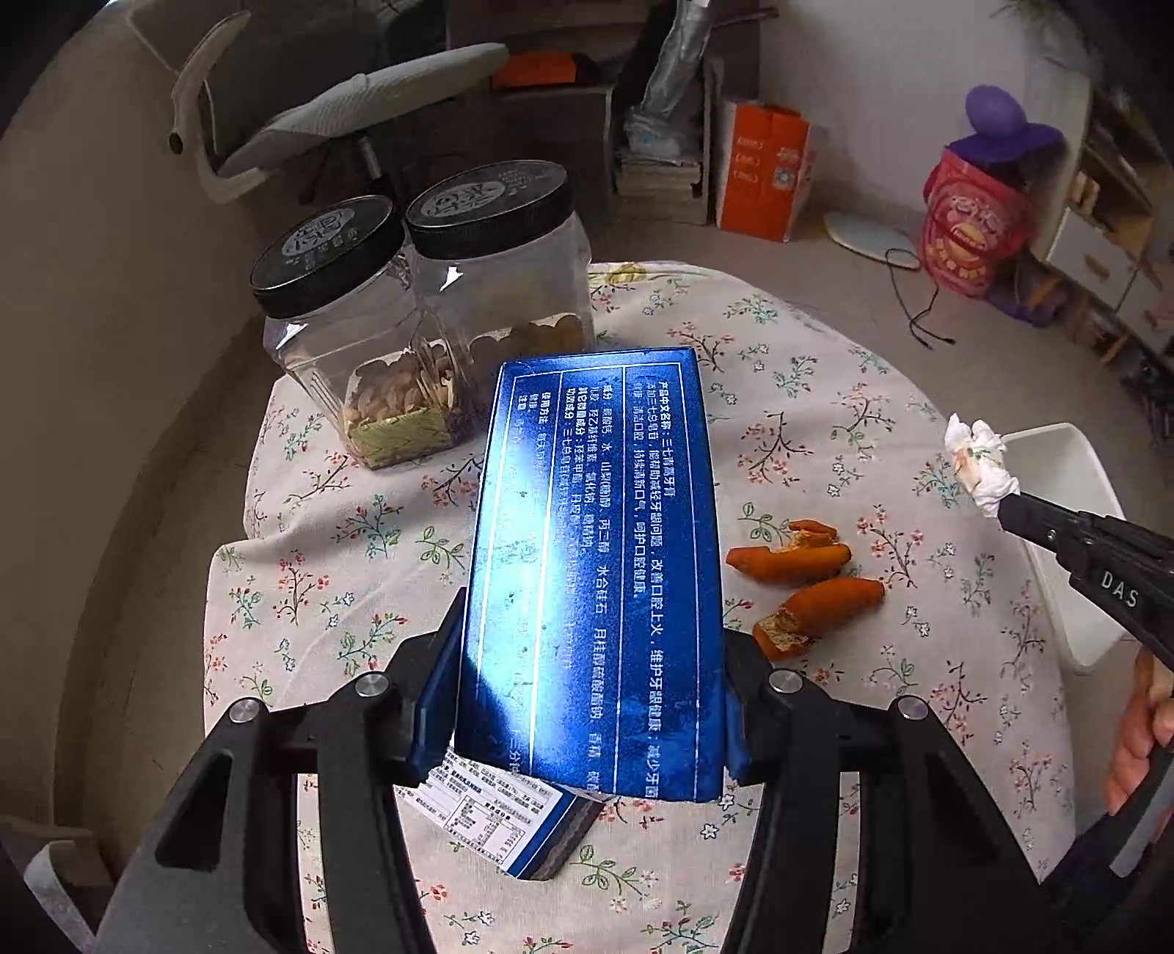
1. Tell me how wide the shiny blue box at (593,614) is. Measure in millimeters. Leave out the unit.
54
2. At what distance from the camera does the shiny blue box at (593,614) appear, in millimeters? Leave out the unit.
89
